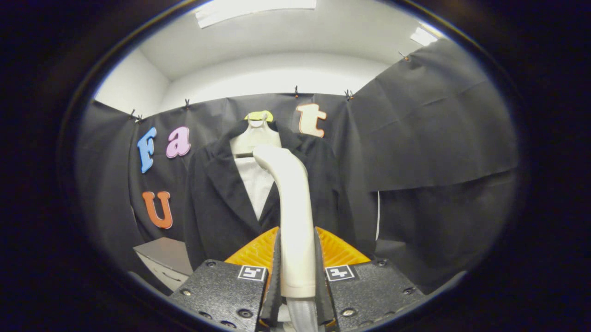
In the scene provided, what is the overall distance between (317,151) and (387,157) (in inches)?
18.99

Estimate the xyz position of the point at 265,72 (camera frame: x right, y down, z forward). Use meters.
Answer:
(-0.280, -0.906, 0.953)

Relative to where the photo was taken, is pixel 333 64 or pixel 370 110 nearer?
pixel 370 110

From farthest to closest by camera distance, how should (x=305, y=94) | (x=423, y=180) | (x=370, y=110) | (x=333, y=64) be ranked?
(x=333, y=64), (x=305, y=94), (x=370, y=110), (x=423, y=180)

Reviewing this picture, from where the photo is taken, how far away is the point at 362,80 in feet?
3.469

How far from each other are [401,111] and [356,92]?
430 mm

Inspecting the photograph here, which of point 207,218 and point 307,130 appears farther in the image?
point 307,130

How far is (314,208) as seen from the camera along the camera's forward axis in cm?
32.2

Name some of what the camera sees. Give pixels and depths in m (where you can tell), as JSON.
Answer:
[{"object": "pale hanger", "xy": [254, 134]}, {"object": "steamer handle", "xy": [295, 221], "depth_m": 0.117}, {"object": "ribbed hose", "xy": [303, 314]}]

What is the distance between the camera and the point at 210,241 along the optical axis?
0.261m

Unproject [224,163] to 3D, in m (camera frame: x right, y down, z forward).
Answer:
(-0.178, -0.011, 0.323)

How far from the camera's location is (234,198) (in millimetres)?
295

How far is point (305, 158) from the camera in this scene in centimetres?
34.3

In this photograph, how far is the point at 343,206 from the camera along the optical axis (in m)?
0.348

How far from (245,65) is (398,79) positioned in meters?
1.227

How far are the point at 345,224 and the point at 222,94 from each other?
3.813 ft

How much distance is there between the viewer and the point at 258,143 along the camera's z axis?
37.3 cm

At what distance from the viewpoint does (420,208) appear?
494 millimetres
